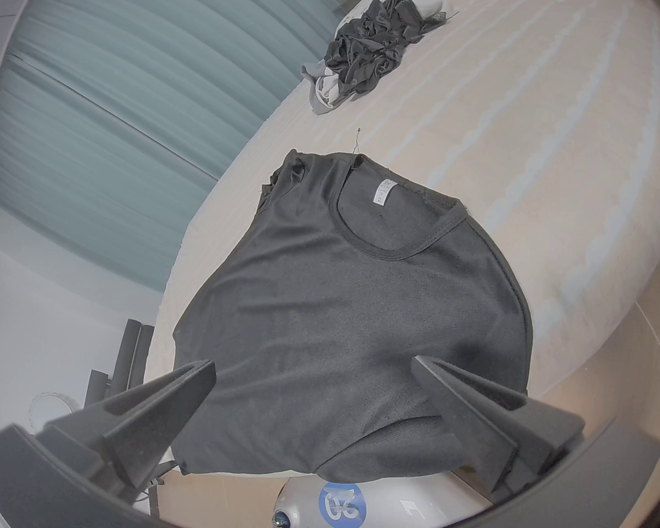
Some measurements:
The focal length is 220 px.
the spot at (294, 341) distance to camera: 229 millimeters.
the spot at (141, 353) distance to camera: 1601 millimeters.
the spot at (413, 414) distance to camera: 126 millimeters.
